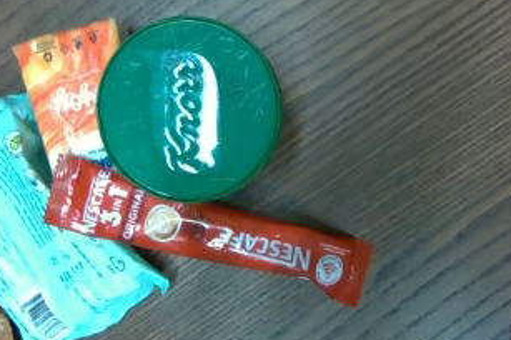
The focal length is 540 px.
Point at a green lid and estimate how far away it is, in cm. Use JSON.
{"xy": [187, 95], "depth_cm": 19.0}
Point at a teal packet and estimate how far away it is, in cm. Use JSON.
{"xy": [65, 279], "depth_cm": 26.0}
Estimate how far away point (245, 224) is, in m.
0.253
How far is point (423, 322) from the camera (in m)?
0.275
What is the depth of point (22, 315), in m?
0.264
